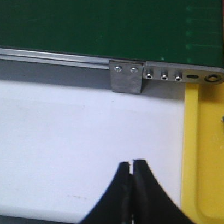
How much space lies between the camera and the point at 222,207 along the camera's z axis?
0.883 ft

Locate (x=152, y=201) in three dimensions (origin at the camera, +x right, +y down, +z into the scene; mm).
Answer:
(12, 27, 80)

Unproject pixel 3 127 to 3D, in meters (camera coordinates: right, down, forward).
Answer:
(-0.119, 0.017, 0.309)

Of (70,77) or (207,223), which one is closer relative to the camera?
(207,223)

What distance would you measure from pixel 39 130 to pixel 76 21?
4.90 inches

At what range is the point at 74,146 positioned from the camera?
29.8 cm

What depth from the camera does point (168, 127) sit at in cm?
30.1

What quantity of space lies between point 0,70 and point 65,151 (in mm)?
129

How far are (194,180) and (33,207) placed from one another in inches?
6.37

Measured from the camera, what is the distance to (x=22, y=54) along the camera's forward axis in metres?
0.264

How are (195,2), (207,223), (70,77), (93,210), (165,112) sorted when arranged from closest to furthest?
1. (93,210)
2. (207,223)
3. (195,2)
4. (165,112)
5. (70,77)

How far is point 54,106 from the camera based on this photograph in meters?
0.316

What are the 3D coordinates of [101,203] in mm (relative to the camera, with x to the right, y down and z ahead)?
(-3, 27, 81)

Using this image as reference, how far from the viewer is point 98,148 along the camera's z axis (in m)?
0.296

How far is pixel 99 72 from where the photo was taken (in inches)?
12.92

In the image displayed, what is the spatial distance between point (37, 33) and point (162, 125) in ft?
0.532

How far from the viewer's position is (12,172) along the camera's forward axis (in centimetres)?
29.2

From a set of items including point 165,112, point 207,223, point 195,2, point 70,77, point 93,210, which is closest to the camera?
point 93,210

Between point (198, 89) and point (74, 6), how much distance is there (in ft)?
0.506

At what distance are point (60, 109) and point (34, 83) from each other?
46mm

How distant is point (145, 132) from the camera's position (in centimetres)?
30.0

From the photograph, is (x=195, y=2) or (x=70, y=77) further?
(x=70, y=77)

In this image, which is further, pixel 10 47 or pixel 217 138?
pixel 217 138
